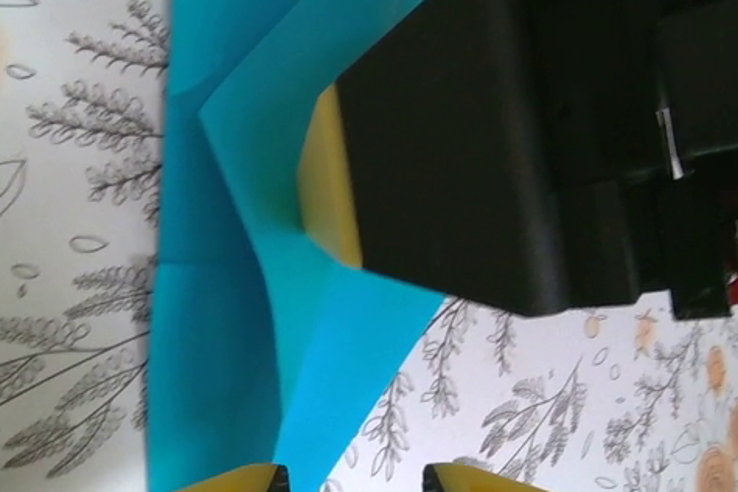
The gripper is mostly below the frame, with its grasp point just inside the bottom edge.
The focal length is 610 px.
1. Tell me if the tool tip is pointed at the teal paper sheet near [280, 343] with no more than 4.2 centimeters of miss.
yes
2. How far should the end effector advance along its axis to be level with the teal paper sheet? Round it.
about 6 centimeters
